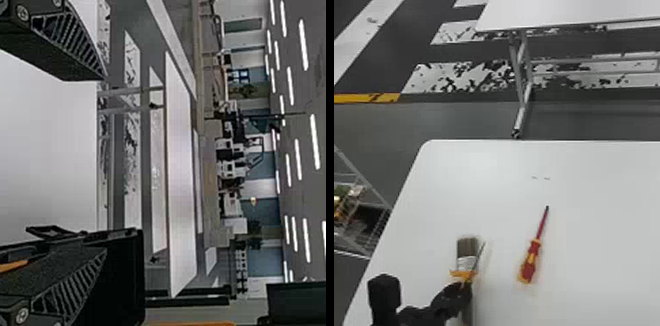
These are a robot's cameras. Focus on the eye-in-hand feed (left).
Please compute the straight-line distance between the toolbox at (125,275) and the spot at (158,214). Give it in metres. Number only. 3.040
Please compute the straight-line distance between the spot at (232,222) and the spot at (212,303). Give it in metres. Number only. 8.056
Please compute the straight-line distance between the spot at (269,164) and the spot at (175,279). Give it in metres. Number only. 8.983
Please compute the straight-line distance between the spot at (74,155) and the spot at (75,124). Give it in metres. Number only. 0.070
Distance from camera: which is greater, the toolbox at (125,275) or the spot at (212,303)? spot at (212,303)
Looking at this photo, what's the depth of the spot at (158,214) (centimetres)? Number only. 360.3
